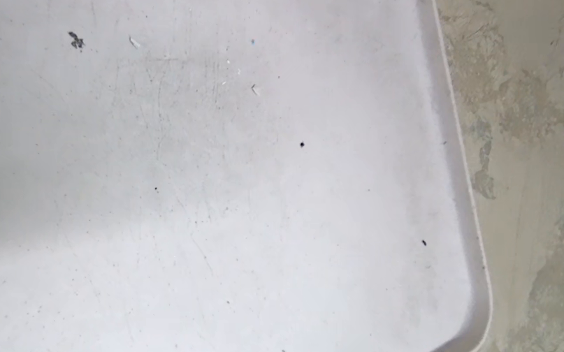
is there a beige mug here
no
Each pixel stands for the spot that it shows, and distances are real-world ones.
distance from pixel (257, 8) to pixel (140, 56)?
81 millimeters
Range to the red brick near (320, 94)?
not in view
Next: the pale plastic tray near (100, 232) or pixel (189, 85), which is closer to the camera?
the pale plastic tray near (100, 232)
